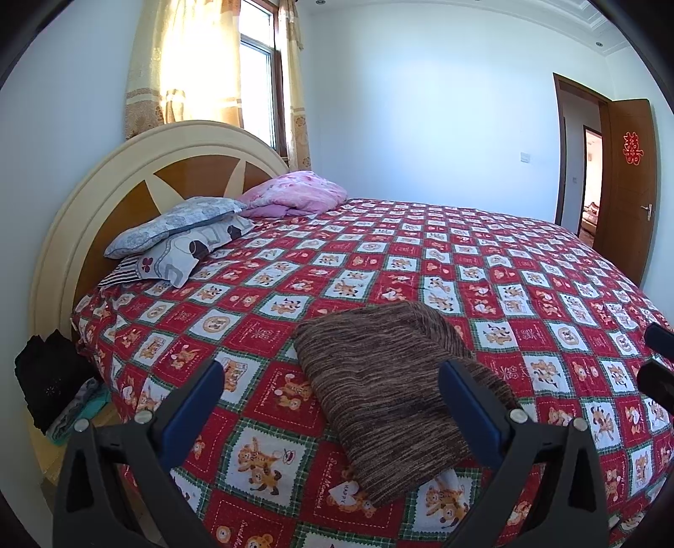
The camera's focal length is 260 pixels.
[INFO] depth to the round headboard at (127, 177): 0.68 metres
[INFO] depth to the pink quilt at (295, 194): 1.19 metres
[INFO] depth to point (388, 136): 2.05 metres
[INFO] depth to point (380, 133): 2.05 metres
[INFO] depth to the folded brown striped knit garment at (392, 392): 0.24 metres
[INFO] depth to the red checked bedspread at (379, 261): 0.66 metres
[INFO] point (382, 76) depth: 1.78 metres
